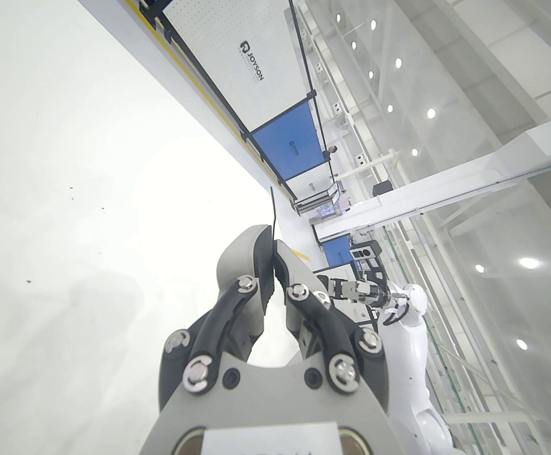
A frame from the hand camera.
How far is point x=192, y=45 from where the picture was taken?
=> 1.654 metres
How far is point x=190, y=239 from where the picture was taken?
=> 0.315 metres
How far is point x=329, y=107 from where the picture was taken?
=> 5.403 metres
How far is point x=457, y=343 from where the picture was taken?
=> 4.385 metres
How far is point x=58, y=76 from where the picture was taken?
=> 0.200 metres
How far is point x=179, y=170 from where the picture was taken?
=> 0.340 metres
